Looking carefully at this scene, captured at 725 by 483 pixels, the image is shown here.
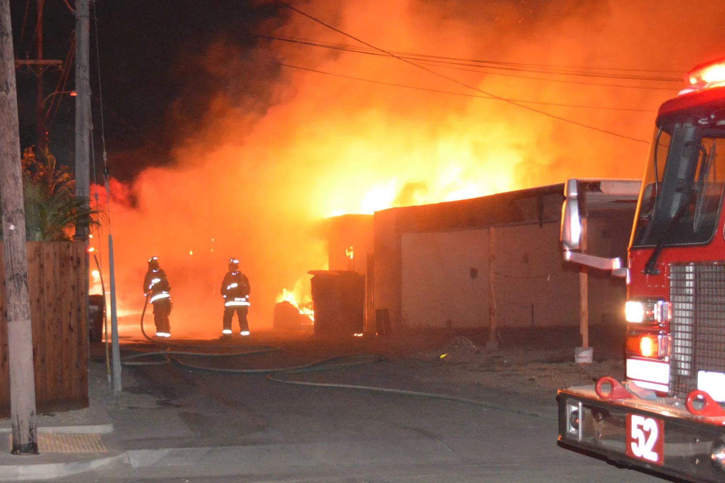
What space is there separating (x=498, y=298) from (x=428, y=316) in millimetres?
1947

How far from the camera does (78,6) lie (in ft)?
37.5

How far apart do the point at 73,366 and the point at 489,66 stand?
18.4 m

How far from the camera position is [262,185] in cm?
2451

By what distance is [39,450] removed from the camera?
646cm

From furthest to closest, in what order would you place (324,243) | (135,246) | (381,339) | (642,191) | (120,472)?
(135,246), (324,243), (381,339), (120,472), (642,191)

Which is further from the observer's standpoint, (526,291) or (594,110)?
(594,110)

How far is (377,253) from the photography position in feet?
60.3

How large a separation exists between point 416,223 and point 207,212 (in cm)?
1058

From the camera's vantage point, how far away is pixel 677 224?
15.4 ft

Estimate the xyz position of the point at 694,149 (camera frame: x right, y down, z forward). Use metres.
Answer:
(1.99, -0.55, 4.80)

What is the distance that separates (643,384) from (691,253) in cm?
86

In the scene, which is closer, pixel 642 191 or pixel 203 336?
pixel 642 191

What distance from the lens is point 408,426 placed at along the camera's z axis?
784cm

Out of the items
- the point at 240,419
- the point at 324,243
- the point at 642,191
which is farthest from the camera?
the point at 324,243

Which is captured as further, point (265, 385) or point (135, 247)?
point (135, 247)

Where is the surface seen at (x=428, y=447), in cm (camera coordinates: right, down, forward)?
(58, 181, 707)

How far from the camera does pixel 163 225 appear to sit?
88.8 feet

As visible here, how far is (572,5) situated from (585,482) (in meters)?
20.5

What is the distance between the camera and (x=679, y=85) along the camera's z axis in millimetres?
23416

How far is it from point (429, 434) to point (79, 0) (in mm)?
7937

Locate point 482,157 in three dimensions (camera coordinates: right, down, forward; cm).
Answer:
(345, -242, 2308)

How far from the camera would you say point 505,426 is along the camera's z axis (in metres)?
7.86
